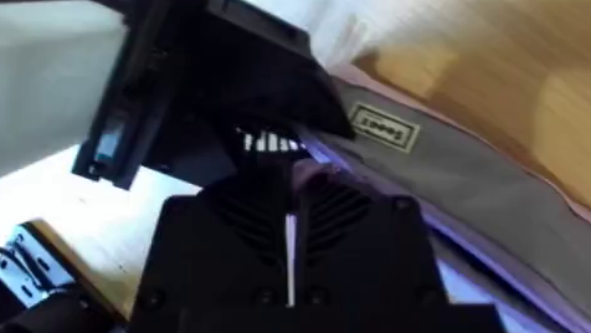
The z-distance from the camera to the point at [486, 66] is 28.3cm.
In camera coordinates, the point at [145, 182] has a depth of 38.3cm.
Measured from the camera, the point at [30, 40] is 12.6cm away.
